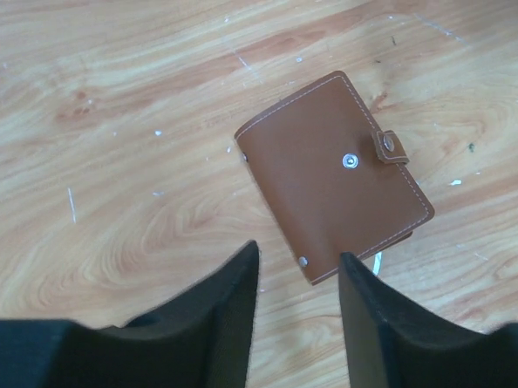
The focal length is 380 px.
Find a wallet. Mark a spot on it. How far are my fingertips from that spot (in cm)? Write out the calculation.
Where the fingertips would meet: pixel (298, 260), depth ≈ 14.9 cm
Wallet: pixel (349, 205), depth ≈ 21.8 cm
Forward = object depth - fingertip depth = 21.8 - 14.9 = 6.9 cm
Right of the fingertips ≈ 2.9 cm
Down from the fingertips ≈ -2.3 cm
Total distance = √(forward² + right² + down²) = √(6.9² + 2.9² + (-2.3)²) = 7.8 cm
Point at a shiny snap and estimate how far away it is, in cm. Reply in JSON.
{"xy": [351, 159], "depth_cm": 21.9}
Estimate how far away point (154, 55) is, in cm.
25.0
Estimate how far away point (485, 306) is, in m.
0.231
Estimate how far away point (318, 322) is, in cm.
23.0
